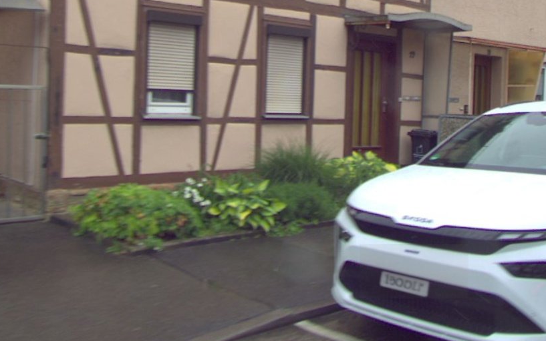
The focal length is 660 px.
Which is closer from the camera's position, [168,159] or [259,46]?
[168,159]

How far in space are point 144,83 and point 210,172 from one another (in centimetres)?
153

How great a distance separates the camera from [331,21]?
33.9 ft

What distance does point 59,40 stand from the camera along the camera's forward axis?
24.7 feet

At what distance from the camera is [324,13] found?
10.2 meters

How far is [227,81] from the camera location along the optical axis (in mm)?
9132

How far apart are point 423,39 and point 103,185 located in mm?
6824

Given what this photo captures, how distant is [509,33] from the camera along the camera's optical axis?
13.5 metres

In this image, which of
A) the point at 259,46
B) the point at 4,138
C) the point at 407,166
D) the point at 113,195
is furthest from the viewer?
the point at 259,46

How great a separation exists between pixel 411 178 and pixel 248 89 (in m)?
5.15

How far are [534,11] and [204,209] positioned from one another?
995cm

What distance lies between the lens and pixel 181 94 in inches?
355

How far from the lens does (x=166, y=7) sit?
8.40 metres

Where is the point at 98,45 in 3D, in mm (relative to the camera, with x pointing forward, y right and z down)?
(7868, -2114, -1463)

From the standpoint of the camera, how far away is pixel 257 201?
7.20 meters

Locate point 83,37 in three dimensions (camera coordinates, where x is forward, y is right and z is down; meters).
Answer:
(7.76, -2.27, -1.53)

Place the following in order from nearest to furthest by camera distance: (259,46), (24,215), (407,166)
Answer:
(407,166) < (24,215) < (259,46)

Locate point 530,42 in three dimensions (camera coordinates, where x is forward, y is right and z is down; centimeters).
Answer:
(1404, 543, -262)

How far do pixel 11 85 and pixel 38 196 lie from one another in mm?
1734

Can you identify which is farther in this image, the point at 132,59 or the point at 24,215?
the point at 132,59

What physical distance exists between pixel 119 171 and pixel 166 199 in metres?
1.64

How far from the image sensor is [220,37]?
9.01 m

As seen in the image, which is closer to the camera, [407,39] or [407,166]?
[407,166]
